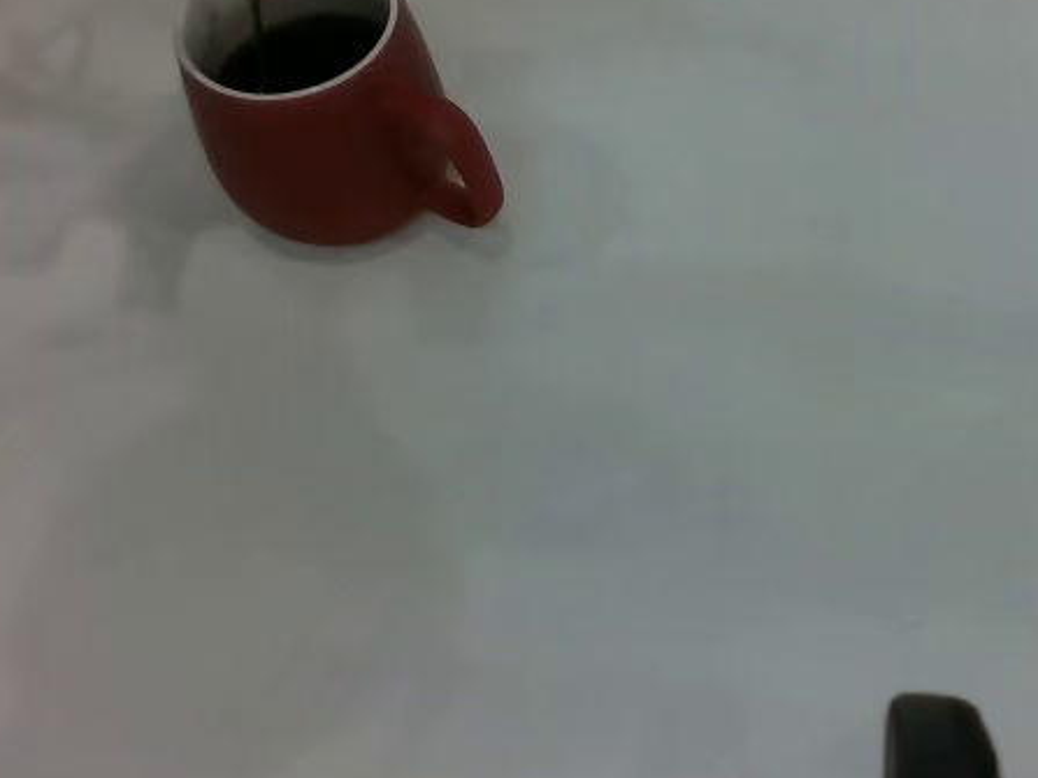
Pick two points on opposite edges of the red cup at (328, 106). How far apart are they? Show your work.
Real size ≈ 9.6 cm
Edge pixels: (214, 173), (426, 51)
Apparent size = √((426 − 214)² + (173 − 51)²) = 245 px
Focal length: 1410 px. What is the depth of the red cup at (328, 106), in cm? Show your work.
Distance = focal length × real size ÷ apparent size = 1410 × 9.6 ÷ 245 = 55.2 cm
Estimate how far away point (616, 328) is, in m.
0.557
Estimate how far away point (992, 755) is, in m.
0.476
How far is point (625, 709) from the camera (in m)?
0.481
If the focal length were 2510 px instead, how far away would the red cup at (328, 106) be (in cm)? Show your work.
Distance = focal length × real size ÷ apparent size = 2510 × 9.6 ÷ 245 = 98.4 cm
